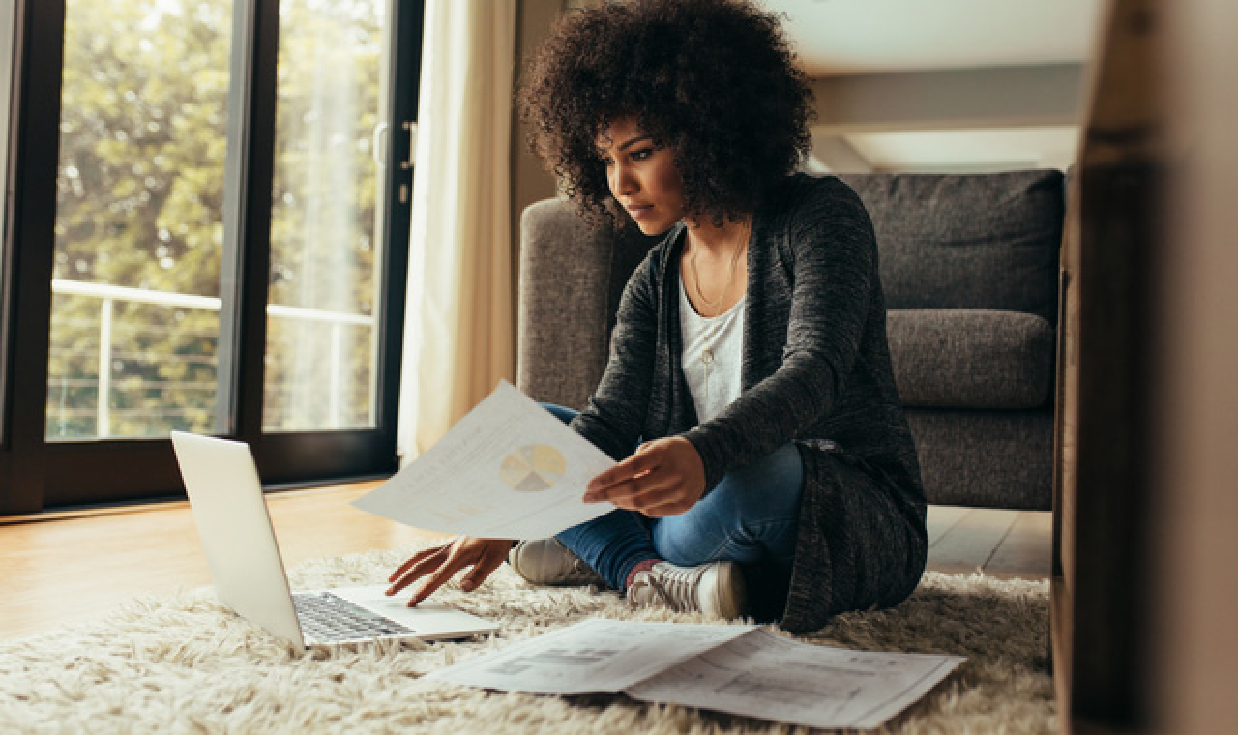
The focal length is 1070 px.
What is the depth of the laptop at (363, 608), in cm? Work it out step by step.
Edges: (171, 435), (453, 639)
True size ≈ 33.7 cm
Apparent size = √((453 - 171)² + (639 - 435)²) = 348 px
Distance from the camera = focal length × true size / apparent size = 1070 × 33.7 / 348 = 103.6 cm
